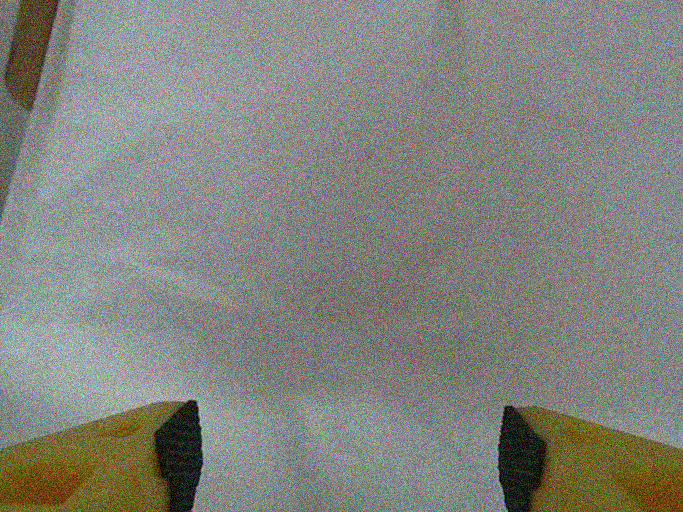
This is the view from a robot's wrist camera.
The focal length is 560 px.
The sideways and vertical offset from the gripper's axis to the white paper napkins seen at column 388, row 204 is 1.0 cm to the right and 1.5 cm up.
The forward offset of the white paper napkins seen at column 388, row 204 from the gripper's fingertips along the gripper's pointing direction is 6.0 cm.
